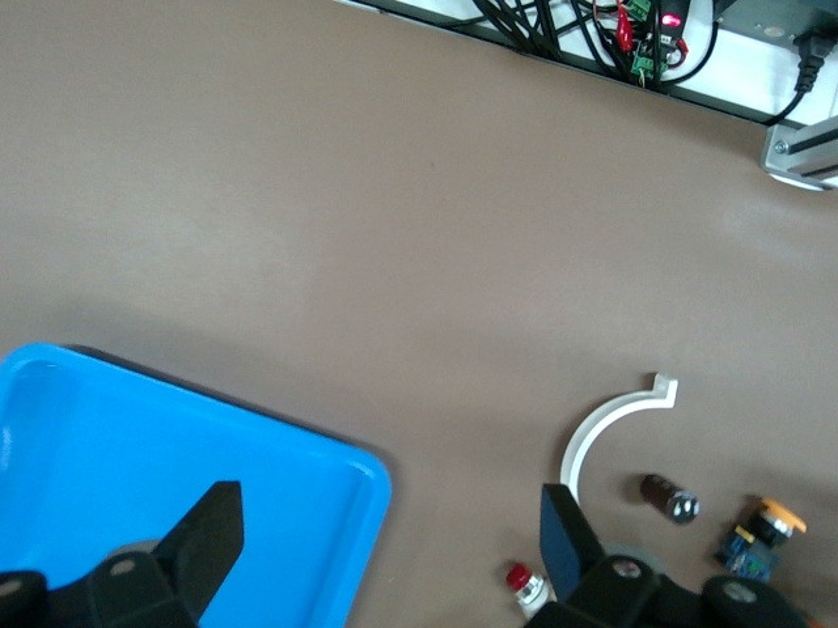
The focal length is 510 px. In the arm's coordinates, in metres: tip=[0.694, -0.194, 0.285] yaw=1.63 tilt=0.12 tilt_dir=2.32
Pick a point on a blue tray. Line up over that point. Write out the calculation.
Blue tray: at (111, 450)
Where the gripper would land: (382, 385)
Gap right in the image ≈ -0.235 m
Gap up in the image ≈ -0.049 m
Image right, in the arm's axes = (cos(yaw), sin(yaw)) = (cos(1.63), sin(1.63)) = (-0.059, 0.998)
Image up, in the arm's axes = (-sin(yaw), cos(yaw)) = (-0.998, -0.059)
Move = gap right · image right + gap up · image up = -0.235 · (-0.059, 0.998) + (-0.049) · (-0.998, -0.059) = (0.063, -0.232) m
New position = tip + move = (0.694, -0.194) + (0.063, -0.232) = (0.757, -0.426) m
Distance to move = √(0.063² + (-0.232)²) = 0.240 m
Lined up already (within 0.02 m)? 0.240 ≥ 0.02, so no
